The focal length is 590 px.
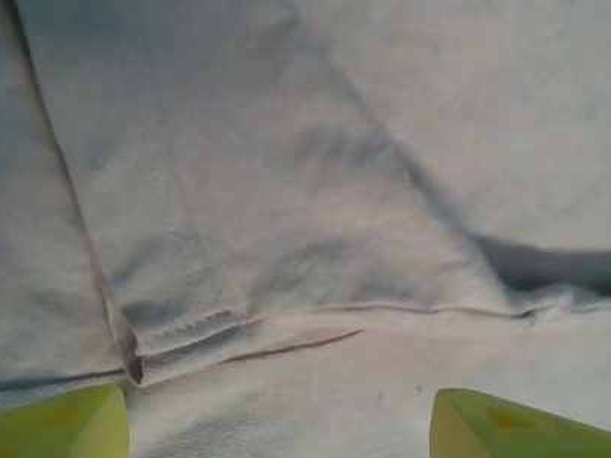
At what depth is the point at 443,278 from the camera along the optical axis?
0.212 m

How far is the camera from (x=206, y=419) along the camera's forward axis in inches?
6.56

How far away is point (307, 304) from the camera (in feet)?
0.591

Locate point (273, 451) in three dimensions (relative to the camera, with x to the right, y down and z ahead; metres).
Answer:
(-0.010, 0.068, 0.182)

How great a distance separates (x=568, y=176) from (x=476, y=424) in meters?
0.191

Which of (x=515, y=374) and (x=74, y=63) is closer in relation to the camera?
(x=74, y=63)

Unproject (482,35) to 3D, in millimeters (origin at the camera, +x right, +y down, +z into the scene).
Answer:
(61, -67, 204)

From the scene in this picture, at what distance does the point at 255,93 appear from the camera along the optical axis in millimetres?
158

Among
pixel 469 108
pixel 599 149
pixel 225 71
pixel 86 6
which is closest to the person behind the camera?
pixel 86 6

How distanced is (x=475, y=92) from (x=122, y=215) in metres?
0.130

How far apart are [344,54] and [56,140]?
87mm

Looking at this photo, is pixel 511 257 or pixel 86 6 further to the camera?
pixel 511 257

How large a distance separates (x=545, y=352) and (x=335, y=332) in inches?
4.54

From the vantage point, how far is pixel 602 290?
0.273 metres

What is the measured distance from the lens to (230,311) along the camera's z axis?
166 mm

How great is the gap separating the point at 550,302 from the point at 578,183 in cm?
5.1

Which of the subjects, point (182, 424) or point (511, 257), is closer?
point (182, 424)

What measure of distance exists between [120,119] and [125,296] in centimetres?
4.5

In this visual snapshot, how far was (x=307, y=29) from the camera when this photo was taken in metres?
0.164

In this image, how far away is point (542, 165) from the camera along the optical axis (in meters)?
0.233

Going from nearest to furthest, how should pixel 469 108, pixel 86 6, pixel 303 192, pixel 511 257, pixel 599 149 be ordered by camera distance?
pixel 86 6
pixel 303 192
pixel 469 108
pixel 511 257
pixel 599 149

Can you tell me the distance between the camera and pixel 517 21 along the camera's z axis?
8.36 inches

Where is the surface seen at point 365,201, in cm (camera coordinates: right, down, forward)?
(1.9, -0.9, 18.6)
